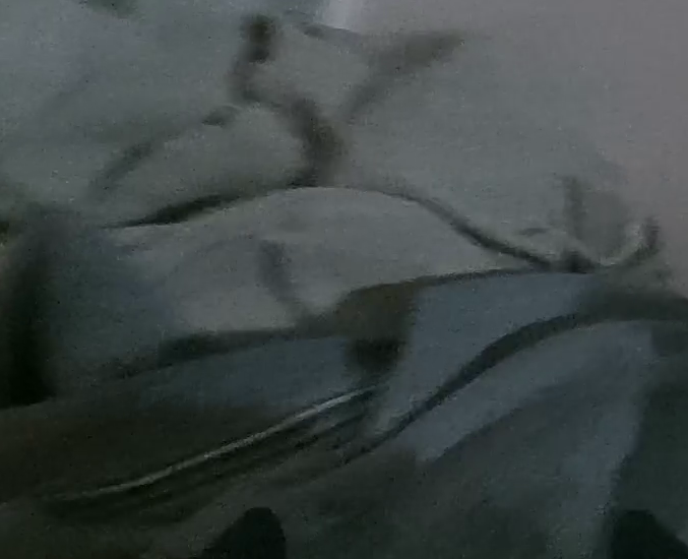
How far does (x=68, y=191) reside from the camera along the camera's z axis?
0.275m

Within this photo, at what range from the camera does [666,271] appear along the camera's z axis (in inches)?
12.39

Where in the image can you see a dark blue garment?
[551, 418]

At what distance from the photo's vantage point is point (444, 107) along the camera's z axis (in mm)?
303

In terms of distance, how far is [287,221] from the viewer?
263mm

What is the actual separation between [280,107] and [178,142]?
4.3 cm

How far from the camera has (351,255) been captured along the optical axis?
0.264 m

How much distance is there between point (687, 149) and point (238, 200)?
18.2 centimetres

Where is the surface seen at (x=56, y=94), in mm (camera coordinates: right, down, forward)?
(-130, -83, 316)

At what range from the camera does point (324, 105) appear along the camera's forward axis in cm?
29.6

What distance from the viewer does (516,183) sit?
0.979 ft

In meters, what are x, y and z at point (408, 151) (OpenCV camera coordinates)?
(0.024, -0.049, 0.289)

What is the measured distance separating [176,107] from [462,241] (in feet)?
0.434

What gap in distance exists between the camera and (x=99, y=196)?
0.895ft

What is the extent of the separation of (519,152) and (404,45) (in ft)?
0.225

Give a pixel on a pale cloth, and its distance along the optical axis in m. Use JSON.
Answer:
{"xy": [204, 135], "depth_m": 0.293}
